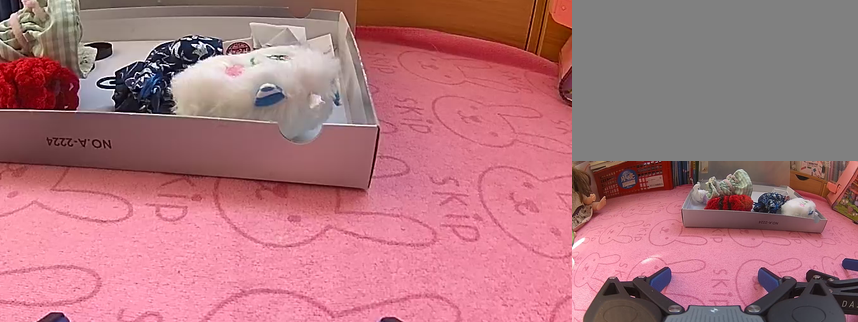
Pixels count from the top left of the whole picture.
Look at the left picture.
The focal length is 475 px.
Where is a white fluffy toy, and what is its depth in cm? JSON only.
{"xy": [252, 83], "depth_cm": 21.6}
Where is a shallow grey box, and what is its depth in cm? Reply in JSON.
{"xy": [130, 149], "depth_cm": 23.2}
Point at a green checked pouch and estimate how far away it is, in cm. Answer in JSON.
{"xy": [29, 26], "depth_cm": 26.3}
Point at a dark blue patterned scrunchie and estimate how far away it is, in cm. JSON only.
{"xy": [155, 75], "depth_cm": 26.2}
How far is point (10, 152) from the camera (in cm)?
24.5
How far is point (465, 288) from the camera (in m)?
0.18
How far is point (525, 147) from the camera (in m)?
0.27
